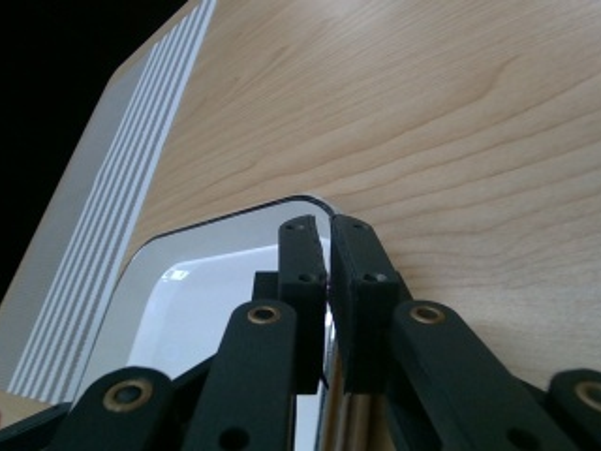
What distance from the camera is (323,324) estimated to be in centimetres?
7.8

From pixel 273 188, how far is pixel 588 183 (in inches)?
5.35

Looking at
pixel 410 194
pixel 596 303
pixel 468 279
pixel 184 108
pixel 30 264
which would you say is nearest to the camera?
pixel 596 303

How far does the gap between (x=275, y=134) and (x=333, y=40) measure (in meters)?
0.064

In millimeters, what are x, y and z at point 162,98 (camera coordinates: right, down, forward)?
(-142, -131, 415)

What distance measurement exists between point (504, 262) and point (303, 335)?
0.235 ft

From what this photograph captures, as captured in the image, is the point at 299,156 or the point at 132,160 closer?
the point at 299,156

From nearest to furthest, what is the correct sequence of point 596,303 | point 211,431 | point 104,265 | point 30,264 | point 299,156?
point 211,431, point 596,303, point 299,156, point 104,265, point 30,264

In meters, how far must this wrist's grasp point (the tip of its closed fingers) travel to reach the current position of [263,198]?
0.107

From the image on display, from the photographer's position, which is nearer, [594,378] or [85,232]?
[594,378]

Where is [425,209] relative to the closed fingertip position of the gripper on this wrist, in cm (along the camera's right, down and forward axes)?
(3.8, -1.2, 3.2)

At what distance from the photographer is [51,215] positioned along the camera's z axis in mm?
527

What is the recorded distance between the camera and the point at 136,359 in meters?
0.211

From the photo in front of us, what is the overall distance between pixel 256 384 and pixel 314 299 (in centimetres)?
2.5

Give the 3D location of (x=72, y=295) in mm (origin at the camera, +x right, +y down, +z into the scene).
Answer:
(-197, 61, 344)

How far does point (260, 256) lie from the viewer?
18.1 centimetres

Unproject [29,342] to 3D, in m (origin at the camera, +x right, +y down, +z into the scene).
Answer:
(-0.252, 0.109, 0.368)

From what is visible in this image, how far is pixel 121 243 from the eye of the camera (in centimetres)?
32.1

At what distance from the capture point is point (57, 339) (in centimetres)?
32.5

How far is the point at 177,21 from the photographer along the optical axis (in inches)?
20.55

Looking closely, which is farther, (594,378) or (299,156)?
(299,156)

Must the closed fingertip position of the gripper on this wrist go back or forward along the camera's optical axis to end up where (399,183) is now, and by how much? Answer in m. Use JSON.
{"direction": "forward", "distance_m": 0.045}

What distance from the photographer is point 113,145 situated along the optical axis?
463 mm

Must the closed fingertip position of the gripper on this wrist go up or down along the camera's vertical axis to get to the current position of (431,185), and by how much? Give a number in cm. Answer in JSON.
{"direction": "up", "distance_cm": 2.1}

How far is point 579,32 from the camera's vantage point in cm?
13.4

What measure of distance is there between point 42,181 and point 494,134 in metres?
0.724

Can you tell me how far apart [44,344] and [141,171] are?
17.0cm
